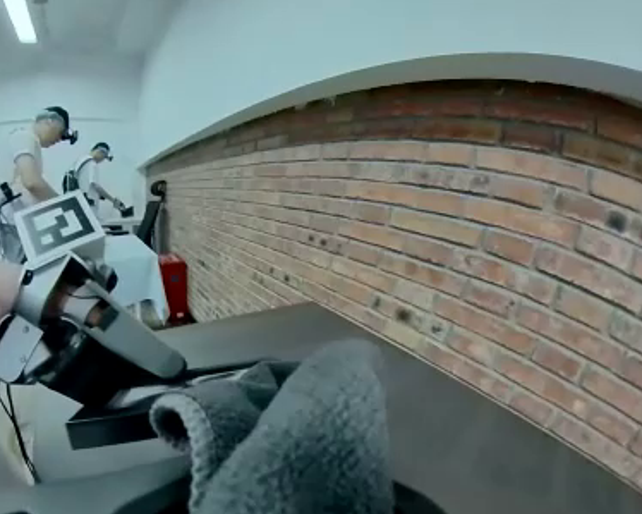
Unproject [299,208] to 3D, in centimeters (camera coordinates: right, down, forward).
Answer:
(-7.9, -18.3, 99.8)

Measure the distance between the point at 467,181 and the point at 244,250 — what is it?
1.03 meters

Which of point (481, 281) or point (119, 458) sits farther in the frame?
point (481, 281)

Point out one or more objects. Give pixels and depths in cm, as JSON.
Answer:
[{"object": "cloth", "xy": [296, 437], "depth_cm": 5.8}, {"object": "brick wall", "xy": [519, 250], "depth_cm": 49.8}]

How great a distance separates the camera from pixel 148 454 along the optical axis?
0.800ft

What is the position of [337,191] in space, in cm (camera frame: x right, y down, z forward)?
(5.4, -21.2, 86.5)

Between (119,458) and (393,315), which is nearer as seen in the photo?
(119,458)

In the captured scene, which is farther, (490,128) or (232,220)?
(232,220)

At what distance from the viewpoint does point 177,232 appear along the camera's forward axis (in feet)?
7.14

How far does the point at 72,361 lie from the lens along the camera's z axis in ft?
0.49

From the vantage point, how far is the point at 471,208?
0.57m

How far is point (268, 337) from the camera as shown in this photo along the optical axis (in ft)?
2.06

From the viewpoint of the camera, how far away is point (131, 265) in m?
1.20

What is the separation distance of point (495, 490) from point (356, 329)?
54.5 cm

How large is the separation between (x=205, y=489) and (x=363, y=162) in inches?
32.88

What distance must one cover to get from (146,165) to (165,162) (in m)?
0.82

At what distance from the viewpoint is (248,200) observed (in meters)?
1.27

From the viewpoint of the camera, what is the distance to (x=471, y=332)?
0.56 metres
